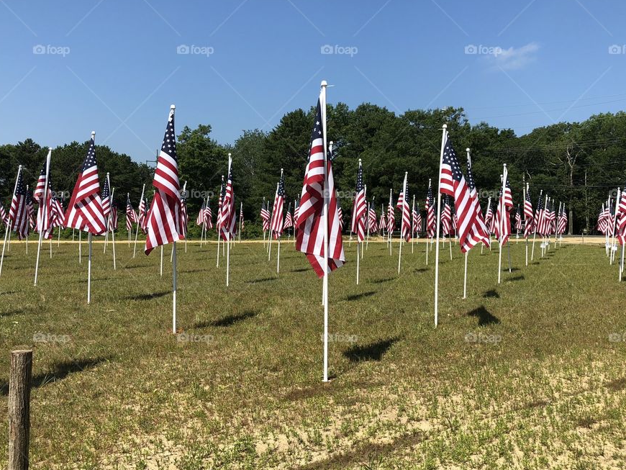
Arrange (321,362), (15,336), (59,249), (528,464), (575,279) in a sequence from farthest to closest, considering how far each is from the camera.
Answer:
(59,249)
(575,279)
(15,336)
(321,362)
(528,464)

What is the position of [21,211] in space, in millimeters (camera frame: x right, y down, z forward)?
(-16334, -1327, 29252)

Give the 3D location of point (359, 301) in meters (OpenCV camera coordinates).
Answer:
(1.71, 2.46, 18.84)

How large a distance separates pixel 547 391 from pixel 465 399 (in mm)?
1602

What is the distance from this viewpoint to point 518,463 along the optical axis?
657 centimetres

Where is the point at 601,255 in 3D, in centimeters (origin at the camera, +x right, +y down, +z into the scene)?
(2321, 168, 4091)

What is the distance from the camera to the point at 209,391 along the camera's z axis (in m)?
9.60

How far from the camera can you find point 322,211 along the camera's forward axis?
33.6ft

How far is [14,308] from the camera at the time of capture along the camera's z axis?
16941 mm

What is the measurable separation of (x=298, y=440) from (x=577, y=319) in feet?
36.4

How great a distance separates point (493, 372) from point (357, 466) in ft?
15.8

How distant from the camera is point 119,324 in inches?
587

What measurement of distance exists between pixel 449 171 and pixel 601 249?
142ft

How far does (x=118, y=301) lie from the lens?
18.6 m

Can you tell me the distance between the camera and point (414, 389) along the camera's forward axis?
9.52 metres

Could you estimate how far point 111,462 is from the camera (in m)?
6.94

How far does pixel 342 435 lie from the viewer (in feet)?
25.0

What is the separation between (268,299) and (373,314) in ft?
15.5

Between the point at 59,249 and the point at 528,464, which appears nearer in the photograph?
the point at 528,464

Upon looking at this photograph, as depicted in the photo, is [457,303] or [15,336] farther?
[457,303]

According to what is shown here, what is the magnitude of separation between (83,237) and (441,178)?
6440cm

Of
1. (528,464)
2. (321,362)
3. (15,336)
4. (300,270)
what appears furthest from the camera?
(300,270)

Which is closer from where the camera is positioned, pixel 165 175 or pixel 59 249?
pixel 165 175
